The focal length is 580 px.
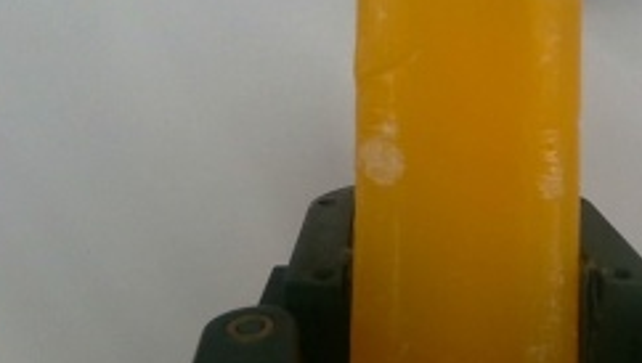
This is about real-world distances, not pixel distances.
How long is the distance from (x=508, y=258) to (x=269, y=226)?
0.468ft

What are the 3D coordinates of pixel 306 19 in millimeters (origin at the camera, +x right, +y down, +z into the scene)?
(-5, -59, 215)

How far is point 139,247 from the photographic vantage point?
0.211 m

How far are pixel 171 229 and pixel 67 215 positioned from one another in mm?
37

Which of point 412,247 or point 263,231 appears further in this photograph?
point 263,231

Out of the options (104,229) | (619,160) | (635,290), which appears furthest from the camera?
(104,229)

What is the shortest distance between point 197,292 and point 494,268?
153 mm

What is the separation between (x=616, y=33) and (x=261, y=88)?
130 mm

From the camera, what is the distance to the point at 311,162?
20.8cm

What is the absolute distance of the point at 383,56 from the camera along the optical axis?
0.073 meters

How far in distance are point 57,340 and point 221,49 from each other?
117 mm

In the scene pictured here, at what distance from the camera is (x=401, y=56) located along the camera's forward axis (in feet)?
0.236

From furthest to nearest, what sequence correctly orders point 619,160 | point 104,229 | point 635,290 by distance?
point 104,229
point 619,160
point 635,290

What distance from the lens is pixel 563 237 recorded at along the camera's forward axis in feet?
0.231

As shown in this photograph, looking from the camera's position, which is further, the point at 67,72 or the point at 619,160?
the point at 67,72

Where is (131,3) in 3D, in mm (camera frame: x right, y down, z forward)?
(-69, -65, 225)

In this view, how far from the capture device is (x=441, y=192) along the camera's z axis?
0.071 metres

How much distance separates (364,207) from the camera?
7.5 centimetres

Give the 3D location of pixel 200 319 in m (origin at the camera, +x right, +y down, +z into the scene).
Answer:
(-0.041, 0.048, 0.205)

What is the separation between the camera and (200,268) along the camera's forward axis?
208 mm

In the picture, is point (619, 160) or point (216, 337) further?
point (619, 160)

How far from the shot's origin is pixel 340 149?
0.679ft
